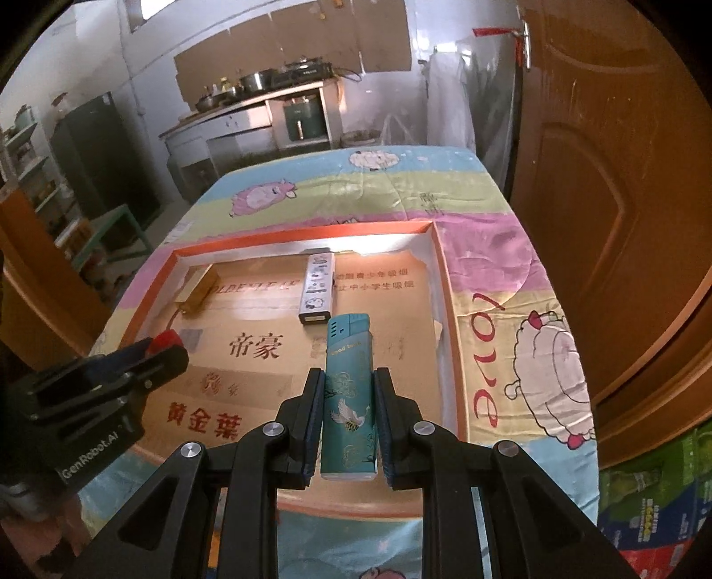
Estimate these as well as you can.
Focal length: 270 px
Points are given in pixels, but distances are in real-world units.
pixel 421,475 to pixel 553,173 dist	811 mm
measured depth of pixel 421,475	66 mm
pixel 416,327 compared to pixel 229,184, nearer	pixel 416,327
